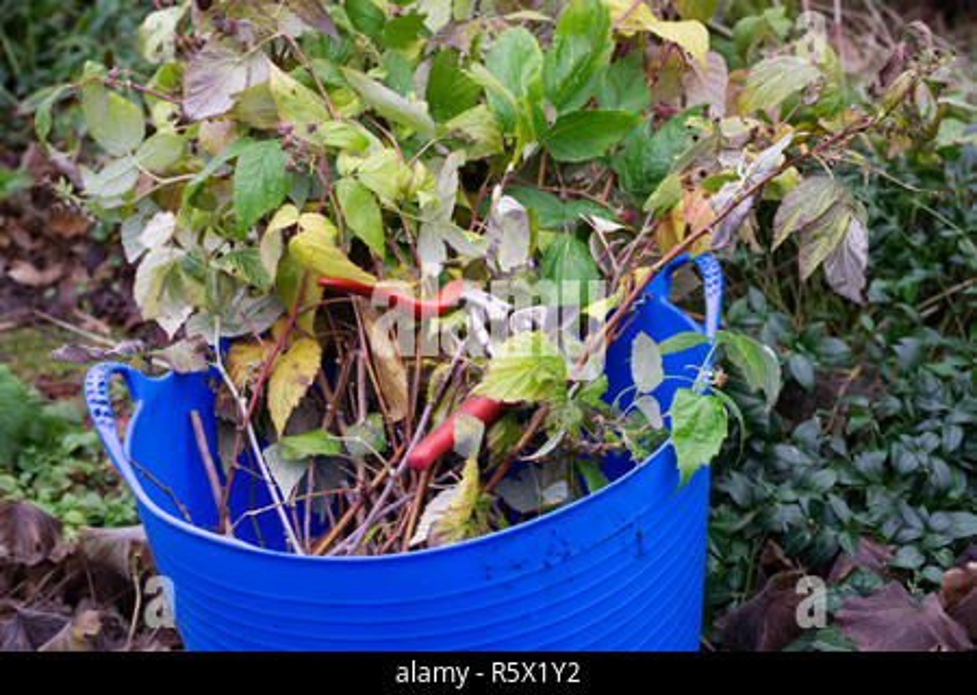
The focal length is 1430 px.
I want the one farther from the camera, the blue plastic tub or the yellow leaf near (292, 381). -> yellow leaf
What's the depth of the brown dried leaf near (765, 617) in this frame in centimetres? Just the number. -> 129.0
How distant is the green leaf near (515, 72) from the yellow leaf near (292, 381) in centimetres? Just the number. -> 30.1
